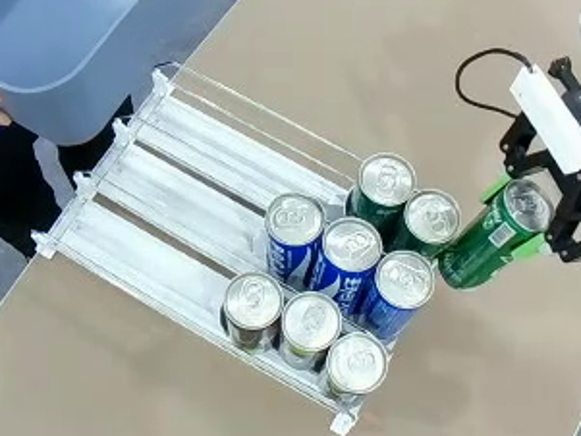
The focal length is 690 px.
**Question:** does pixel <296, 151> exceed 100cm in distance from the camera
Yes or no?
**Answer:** No.

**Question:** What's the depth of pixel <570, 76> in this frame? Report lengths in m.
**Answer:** Roughly 0.451m.

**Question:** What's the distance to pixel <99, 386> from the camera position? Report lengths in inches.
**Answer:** Roughly 26.1in.

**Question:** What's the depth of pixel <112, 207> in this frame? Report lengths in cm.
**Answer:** Roughly 74.3cm.

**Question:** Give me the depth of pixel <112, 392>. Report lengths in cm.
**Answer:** Roughly 66.2cm.

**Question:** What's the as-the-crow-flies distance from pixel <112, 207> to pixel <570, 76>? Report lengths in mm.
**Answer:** Roughly 492mm.

